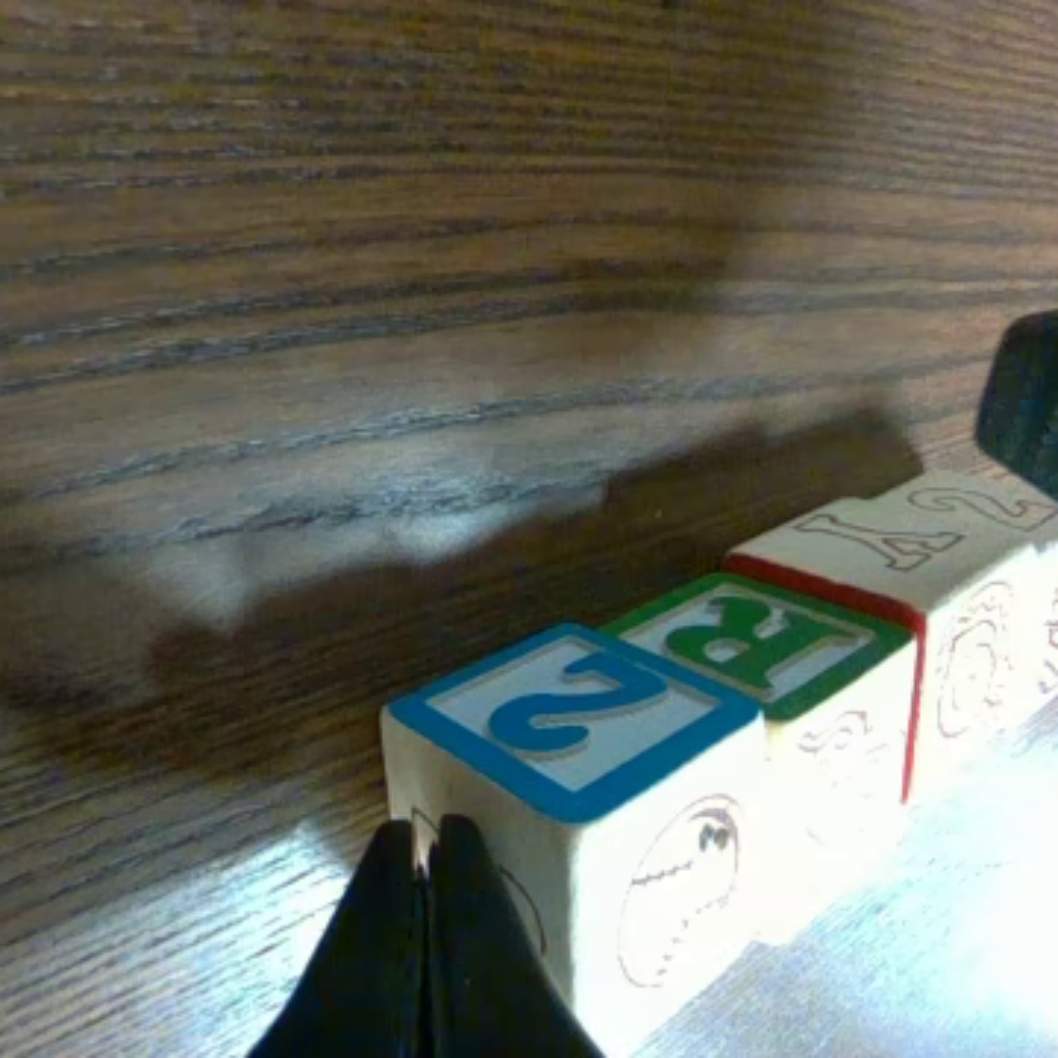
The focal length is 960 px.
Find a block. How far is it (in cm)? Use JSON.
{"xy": [580, 745], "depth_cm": 9.5}
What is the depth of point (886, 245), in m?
0.146
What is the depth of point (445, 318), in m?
0.098
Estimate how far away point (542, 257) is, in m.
0.104
